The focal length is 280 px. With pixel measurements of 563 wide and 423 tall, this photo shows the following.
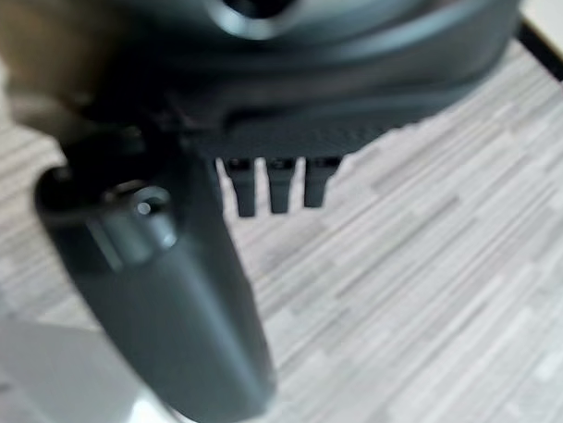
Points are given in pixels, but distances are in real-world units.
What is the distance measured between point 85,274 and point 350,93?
7.8cm

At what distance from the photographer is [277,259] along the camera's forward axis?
0.710 meters

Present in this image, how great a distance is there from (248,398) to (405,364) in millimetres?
738

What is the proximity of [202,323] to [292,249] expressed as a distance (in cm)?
65.4

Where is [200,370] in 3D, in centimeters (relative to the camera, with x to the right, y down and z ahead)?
(-2.6, 5.1, 8.8)

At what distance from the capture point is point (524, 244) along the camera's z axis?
0.850 m

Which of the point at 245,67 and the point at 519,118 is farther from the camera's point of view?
the point at 519,118

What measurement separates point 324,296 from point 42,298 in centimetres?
62.0

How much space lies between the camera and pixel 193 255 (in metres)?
0.072

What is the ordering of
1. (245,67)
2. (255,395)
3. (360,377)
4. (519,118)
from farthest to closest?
1. (519,118)
2. (360,377)
3. (255,395)
4. (245,67)

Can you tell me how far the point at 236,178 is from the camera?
15.0 centimetres

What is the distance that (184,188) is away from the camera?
0.070 meters

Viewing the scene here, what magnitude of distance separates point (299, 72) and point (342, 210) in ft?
2.441

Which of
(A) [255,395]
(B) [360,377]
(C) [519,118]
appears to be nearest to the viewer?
(A) [255,395]

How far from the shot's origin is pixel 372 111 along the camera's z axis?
0.230 feet

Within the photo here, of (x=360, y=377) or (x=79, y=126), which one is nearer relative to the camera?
(x=79, y=126)

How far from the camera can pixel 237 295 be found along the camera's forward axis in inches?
3.40

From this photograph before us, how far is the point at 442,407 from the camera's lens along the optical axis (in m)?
0.677

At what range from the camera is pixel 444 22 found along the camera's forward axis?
65mm

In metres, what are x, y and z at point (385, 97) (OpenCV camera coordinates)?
(0.026, -0.028, 0.070)

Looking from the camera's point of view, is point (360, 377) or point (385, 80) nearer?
point (385, 80)

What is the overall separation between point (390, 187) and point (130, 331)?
2.791ft

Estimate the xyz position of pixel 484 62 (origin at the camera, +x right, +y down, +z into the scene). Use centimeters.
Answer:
(4.9, -3.5, 6.7)
